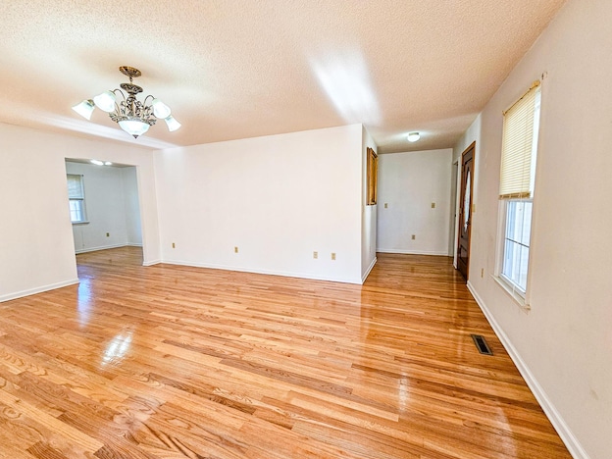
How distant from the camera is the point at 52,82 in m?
2.33

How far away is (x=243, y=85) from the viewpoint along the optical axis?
2.42m

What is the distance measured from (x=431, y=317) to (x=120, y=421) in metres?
2.74

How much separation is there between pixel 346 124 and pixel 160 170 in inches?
154

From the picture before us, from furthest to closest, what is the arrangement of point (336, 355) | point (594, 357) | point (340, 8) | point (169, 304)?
point (169, 304), point (336, 355), point (340, 8), point (594, 357)

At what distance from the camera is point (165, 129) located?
12.7 feet

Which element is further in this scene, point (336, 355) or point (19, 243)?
point (19, 243)

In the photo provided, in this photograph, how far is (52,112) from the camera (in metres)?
3.07

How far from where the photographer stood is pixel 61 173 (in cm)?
405

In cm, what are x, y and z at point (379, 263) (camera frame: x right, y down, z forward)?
(146, 67, 520)

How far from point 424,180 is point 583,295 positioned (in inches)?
197

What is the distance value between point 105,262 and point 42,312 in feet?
9.32

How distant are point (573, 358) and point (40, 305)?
5.10 m

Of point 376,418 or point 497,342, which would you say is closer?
point 376,418

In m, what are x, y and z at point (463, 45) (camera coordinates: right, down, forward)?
(1.12, -1.31, 1.84)

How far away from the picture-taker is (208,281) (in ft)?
13.7

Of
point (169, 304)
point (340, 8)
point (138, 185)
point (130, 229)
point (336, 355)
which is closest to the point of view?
point (340, 8)

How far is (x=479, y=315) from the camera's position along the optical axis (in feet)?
9.33

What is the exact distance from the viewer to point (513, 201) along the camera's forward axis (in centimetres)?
231

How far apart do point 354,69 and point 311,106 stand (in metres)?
0.88

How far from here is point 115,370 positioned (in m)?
1.99

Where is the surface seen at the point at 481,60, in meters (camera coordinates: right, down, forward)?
(1.38, -1.33, 2.04)
